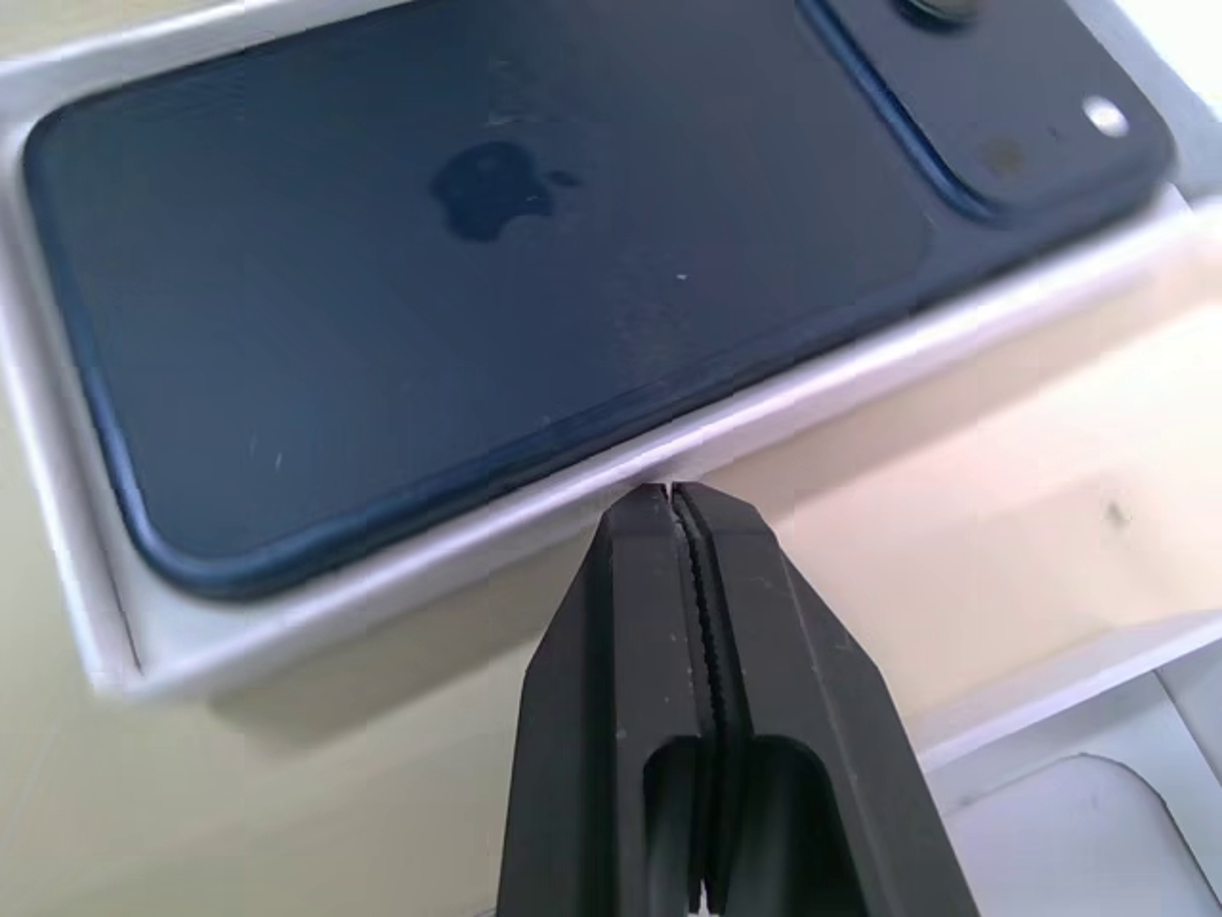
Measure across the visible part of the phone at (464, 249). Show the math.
Actual size ≈ 16.2 cm
Endpoints: (80, 378), (1093, 40)
Size in pixels = √((1093 - 80)² + (378 - 40)²) = 1068 px
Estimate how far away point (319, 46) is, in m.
0.112
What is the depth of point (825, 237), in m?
0.104
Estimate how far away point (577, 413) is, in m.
0.093
